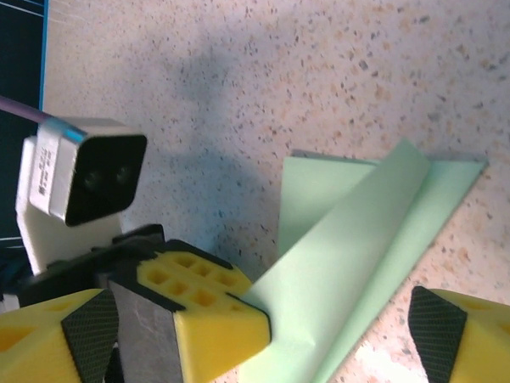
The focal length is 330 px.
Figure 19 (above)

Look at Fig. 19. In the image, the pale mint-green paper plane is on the right.
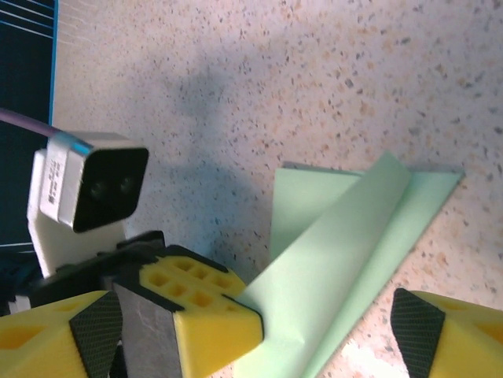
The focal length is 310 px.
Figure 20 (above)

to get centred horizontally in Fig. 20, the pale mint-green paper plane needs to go left.
